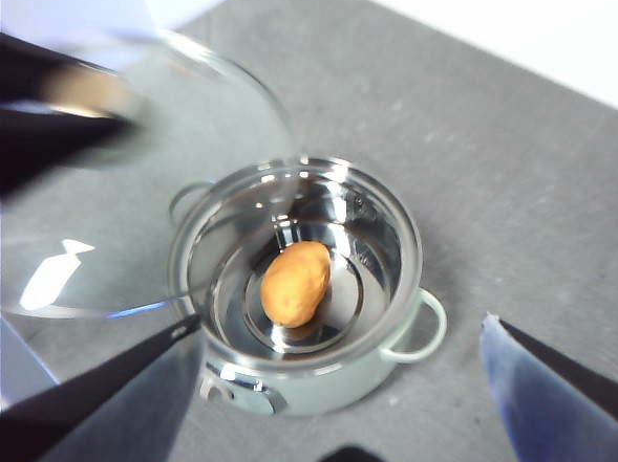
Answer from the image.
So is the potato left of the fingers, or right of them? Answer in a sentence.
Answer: With the gripper as reference, the potato sits to the left.
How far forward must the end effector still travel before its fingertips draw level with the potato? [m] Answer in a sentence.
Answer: In the pointing direction, the distance still to close between the jaws and the potato is 0.296 m.
